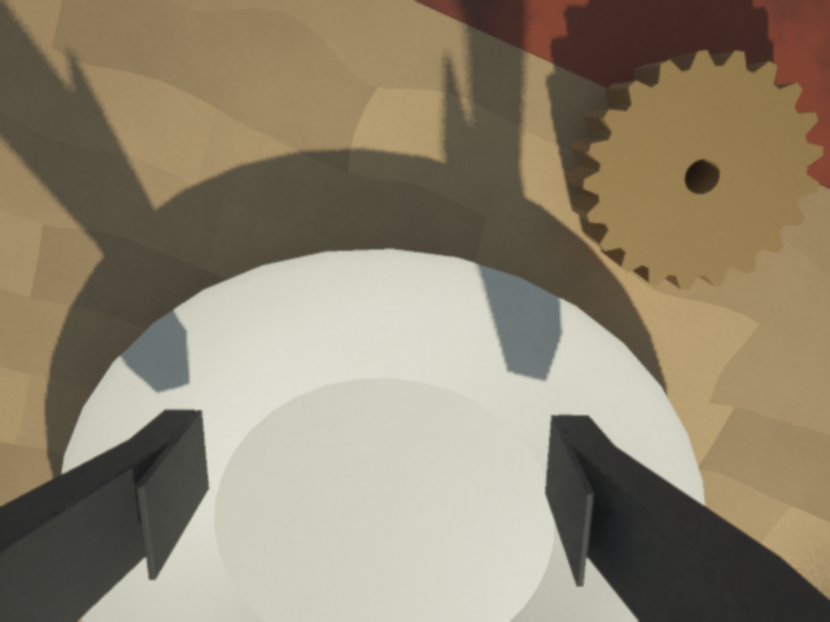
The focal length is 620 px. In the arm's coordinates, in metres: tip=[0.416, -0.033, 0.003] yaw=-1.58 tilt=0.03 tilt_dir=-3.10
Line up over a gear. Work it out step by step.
Gear: at (724, 184)
Going straight down, the gripper lands at: (382, 405)
Gap right in the image: about 0.081 m
Gap up in the image: about 0.066 m
Image right, in the arm's axes = (cos(yaw), sin(yaw)) = (cos(-1.58), sin(-1.58)) = (-0.009, -1.000)
Image up, in the arm's axes = (-sin(yaw), cos(yaw)) = (1.000, -0.009)
Move = gap right * image right + gap up * image up = 0.081 * (-0.009, -1.000) + 0.066 * (1.000, -0.009) = (0.065, -0.082) m
Goal = tip + move = (0.416, -0.033) + (0.065, -0.082) = (0.481, -0.115) m
Distance to move = sqrt(0.065^2 + (-0.082)^2) = 0.105 m
Lined up already (within 0.02 m)? 0.105 >= 0.02, so no
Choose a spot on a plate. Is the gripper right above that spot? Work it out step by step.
Plate: at (378, 443)
Going straight down, the gripper lands at: (382, 405)
Gap right in the image: about -0.001 m
Gap up in the image: about -0.013 m
Image right, in the arm's axes = (cos(yaw), sin(yaw)) = (cos(-1.58), sin(-1.58)) = (-0.009, -1.000)
Image up, in the arm's axes = (-sin(yaw), cos(yaw)) = (1.000, -0.009)
Move = gap right * image right + gap up * image up = -0.001 * (-0.009, -1.000) + (-0.013) * (1.000, -0.009) = (-0.013, 0.001) m
Goal = tip + move = (0.416, -0.033) + (-0.013, 0.001) = (0.403, -0.032) m
Distance to move = sqrt((-0.013)^2 + 0.001^2) = 0.013 m
Lined up (within 0.02 m)? 0.013 < 0.02, so yes
